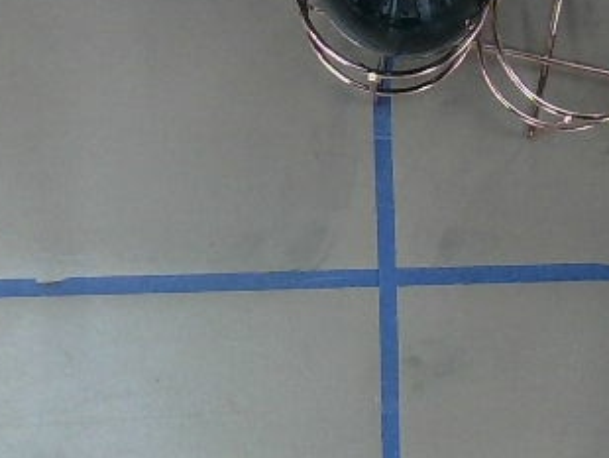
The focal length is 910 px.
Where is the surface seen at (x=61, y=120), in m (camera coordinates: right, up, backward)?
(-0.129, 0.058, -0.511)

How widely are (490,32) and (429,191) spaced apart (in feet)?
0.306

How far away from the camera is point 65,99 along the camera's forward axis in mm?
511

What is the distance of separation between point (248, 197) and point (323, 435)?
0.137 meters

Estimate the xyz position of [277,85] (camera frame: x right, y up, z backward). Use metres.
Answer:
(-0.014, 0.078, -0.501)

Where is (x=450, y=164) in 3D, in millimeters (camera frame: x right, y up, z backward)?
(80, 36, -494)

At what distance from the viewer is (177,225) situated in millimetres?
507

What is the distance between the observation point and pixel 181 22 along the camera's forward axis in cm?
50.5

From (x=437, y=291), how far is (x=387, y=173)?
7.0 cm

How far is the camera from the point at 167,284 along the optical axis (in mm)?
508

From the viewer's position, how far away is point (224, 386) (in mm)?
506

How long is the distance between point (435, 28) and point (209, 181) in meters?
0.207

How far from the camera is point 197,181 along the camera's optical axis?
506mm

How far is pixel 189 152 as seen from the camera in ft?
1.660

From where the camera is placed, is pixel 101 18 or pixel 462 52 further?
pixel 101 18

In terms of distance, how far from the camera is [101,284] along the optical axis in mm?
510

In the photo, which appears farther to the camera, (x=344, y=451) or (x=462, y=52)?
(x=344, y=451)

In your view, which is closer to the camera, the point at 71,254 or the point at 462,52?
the point at 462,52

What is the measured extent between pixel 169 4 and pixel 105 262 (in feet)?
0.471

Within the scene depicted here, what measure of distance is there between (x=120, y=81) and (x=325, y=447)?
0.747 ft

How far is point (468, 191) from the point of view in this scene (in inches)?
19.44
